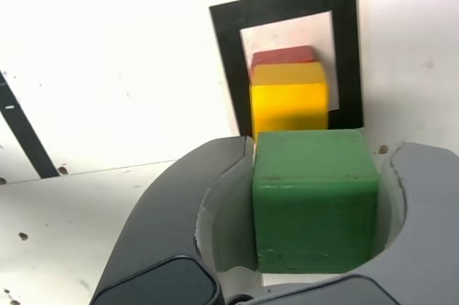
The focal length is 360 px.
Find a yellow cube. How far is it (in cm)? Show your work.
Pixel: (288, 91)
Edges: (250, 103), (327, 98)
Size in the image = sqrt((327 - 250)**2 + (103 - 98)**2) = 77 px
Real size ~ 4.0 cm
Distance from the camera = focal length * real size / size in the image = 360 * 4.0 / 77 = 18.7 cm
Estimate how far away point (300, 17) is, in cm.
24.3
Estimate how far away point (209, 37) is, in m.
0.254
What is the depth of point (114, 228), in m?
0.353
